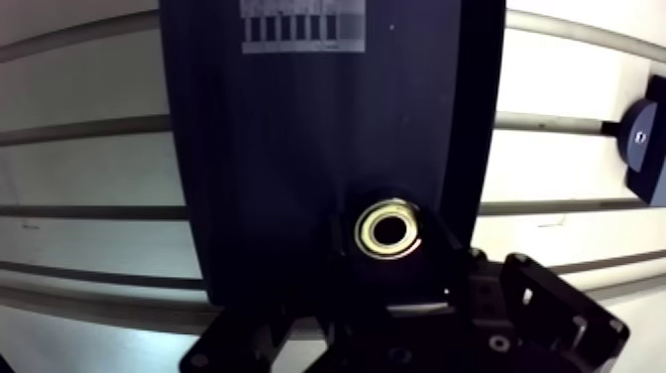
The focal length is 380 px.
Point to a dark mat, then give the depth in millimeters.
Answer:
[286,149], 168 millimeters

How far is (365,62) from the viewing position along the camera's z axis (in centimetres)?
15.0

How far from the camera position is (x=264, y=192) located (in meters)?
0.178

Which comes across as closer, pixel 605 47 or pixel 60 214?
pixel 605 47

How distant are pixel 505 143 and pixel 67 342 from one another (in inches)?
12.93

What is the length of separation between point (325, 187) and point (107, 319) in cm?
17.7

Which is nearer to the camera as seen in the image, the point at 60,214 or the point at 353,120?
the point at 353,120

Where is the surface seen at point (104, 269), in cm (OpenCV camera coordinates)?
(-13.6, 5.0, 21.1)

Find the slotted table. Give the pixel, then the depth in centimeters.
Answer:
[88,149], 17.4 centimeters

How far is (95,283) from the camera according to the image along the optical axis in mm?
219

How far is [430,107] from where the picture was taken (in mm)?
159

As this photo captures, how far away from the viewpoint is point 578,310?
96 mm

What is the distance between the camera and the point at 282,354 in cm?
22.4

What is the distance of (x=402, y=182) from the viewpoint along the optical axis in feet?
0.577

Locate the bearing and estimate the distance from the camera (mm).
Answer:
(388, 228), 180 mm

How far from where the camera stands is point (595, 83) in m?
0.156

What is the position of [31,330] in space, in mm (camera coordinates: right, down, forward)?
(-235, 115, 230)

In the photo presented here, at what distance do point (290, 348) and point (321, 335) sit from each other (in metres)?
0.023

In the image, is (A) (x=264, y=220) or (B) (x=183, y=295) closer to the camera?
(A) (x=264, y=220)

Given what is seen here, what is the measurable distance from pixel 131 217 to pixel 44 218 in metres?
0.069
